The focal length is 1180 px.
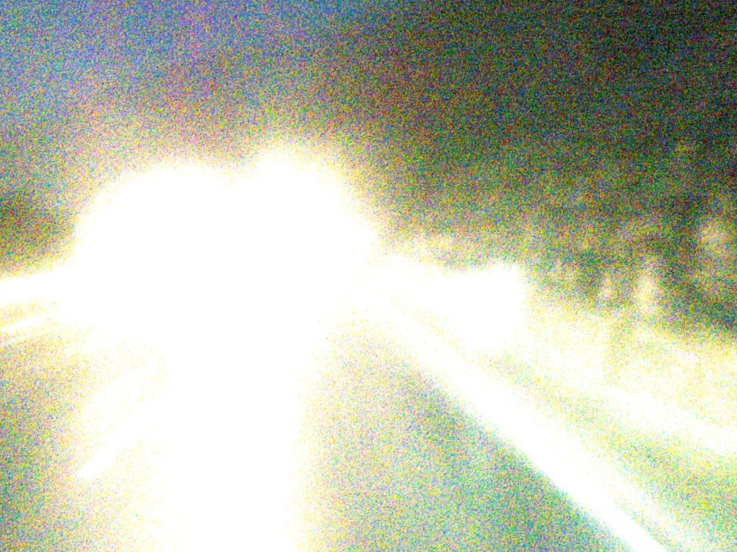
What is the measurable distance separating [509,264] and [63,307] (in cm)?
1437

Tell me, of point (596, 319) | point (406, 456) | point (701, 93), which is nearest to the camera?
point (406, 456)

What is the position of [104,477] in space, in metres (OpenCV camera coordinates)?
(-1.80, 1.32, 8.10)

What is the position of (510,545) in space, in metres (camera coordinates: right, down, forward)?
(0.76, 1.37, 6.34)

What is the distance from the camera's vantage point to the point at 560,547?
622cm

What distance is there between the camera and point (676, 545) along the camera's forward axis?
644 centimetres

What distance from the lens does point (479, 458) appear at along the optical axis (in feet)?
28.9

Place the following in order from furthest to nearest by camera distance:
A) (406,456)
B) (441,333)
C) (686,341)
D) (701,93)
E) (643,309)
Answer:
(441,333) > (643,309) > (701,93) > (686,341) > (406,456)

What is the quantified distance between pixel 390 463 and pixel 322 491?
1035 millimetres

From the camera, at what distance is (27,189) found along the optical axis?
100 feet

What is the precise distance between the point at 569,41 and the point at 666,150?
18.4m

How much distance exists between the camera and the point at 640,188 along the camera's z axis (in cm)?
1215

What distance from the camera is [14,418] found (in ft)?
35.0

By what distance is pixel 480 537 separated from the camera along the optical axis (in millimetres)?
6636

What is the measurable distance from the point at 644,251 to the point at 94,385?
20.0ft

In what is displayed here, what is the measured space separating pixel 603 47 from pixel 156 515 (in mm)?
22294

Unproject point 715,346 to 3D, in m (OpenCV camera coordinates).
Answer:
(2.70, 0.52, 9.23)

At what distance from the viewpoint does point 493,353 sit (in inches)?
627

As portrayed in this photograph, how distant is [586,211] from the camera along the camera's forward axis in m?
15.0

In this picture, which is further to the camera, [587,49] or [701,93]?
[587,49]

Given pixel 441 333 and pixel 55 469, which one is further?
pixel 441 333

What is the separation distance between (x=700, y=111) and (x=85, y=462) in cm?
613

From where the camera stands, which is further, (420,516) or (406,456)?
(406,456)
